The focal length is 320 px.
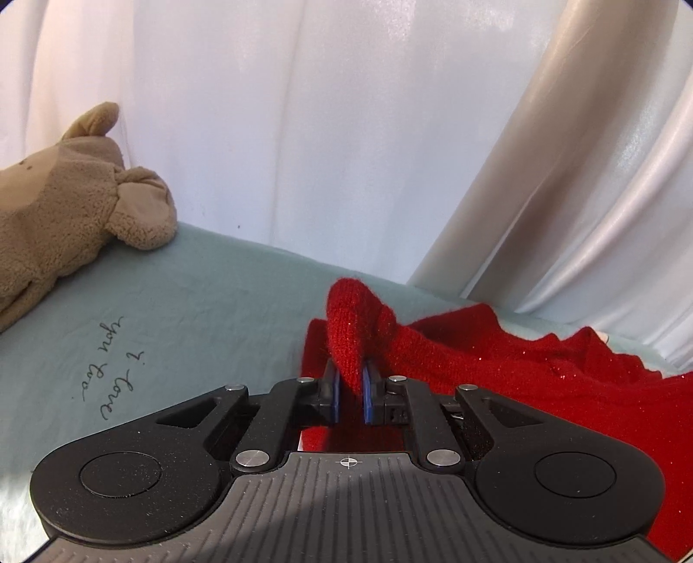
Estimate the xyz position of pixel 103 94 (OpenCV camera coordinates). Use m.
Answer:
(-0.293, -0.229, 0.253)

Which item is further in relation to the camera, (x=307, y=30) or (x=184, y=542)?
(x=307, y=30)

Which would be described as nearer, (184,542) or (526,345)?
(184,542)

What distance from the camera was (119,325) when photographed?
215mm

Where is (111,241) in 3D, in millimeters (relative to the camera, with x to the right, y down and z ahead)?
(-247, -47, 272)

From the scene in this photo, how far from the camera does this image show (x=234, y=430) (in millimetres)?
78

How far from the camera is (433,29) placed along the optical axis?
18.6 centimetres

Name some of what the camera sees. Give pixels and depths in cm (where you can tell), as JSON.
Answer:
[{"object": "pale teal sheet", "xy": [208, 295], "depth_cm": 26.0}, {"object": "tan plush toy", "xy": [64, 208]}, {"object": "small red knitted sweater", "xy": [498, 359]}]

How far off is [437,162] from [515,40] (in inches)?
5.28

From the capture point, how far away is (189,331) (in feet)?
0.759

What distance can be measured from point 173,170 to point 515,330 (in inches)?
16.88

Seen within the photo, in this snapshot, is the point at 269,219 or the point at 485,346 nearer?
the point at 485,346

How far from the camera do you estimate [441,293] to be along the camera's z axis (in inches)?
13.77

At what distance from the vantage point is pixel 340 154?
28.1cm

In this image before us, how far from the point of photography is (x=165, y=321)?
0.231 metres

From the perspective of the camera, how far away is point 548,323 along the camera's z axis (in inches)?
14.45

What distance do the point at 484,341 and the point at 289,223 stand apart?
0.230 m

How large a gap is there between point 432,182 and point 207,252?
0.733ft
